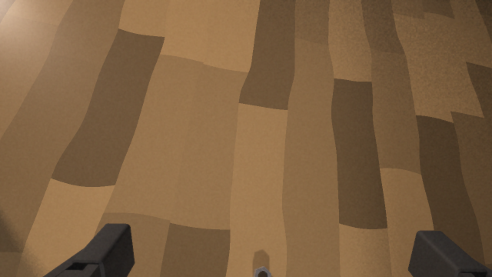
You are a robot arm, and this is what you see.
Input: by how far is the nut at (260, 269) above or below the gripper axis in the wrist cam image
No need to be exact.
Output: Down 94 millimeters
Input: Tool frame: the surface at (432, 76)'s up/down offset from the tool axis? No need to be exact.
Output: Up 51 millimeters
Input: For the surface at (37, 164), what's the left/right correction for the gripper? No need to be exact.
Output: Left 185 millimeters
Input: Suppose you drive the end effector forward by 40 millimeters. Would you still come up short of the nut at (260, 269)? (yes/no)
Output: Yes
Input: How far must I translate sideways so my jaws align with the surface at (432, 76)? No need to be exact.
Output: Right 230 millimeters
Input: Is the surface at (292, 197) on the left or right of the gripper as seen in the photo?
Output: Right
